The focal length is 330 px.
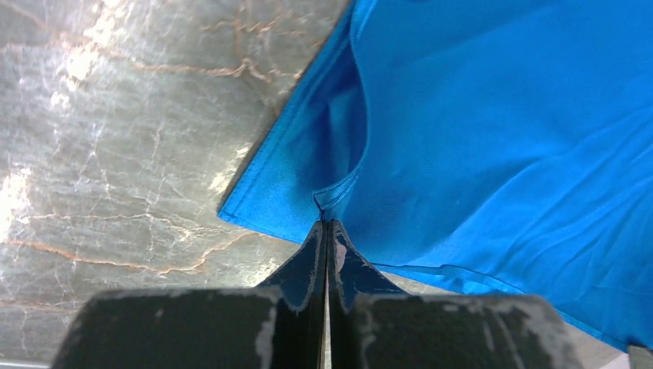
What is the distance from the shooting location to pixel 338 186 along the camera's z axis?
7.42 inches

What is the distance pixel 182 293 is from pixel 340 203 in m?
0.16

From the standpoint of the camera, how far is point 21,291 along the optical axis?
16.9 cm

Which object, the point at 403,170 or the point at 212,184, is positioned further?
the point at 403,170

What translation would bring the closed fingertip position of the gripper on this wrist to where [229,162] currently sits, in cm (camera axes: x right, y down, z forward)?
(-4.8, -3.0, 1.3)

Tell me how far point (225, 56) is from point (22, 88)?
0.239 ft

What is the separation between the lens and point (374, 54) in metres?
0.15

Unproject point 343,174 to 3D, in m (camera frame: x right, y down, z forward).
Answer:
(0.006, -0.006, 0.186)

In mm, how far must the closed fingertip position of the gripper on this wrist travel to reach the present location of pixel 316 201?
39

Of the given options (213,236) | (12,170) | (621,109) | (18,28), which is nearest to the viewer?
(18,28)

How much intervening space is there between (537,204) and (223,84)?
24.1cm

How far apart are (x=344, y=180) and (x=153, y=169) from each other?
9.6cm

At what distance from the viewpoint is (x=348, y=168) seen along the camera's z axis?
185mm

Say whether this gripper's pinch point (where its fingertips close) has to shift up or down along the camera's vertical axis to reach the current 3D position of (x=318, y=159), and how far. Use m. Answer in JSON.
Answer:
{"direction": "up", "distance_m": 0.032}

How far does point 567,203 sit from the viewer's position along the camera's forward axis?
0.27 metres

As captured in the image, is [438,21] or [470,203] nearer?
[438,21]

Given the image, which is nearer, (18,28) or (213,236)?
(18,28)

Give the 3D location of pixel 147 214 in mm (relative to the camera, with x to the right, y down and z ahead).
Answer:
(-92, 15, 165)

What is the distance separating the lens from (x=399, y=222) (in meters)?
0.22

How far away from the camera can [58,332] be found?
192 mm

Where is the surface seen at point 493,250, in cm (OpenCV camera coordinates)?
(13.1, 5.3, 26.9)

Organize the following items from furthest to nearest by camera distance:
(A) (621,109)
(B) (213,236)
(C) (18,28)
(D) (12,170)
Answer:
(A) (621,109)
(B) (213,236)
(D) (12,170)
(C) (18,28)

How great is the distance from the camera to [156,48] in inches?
4.95

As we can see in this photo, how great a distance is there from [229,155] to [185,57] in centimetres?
4.8

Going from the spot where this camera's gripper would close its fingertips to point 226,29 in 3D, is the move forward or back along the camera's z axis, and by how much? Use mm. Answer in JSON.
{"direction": "back", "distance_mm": 20}

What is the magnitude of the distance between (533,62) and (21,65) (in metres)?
0.23

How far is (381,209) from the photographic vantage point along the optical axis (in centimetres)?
21.2
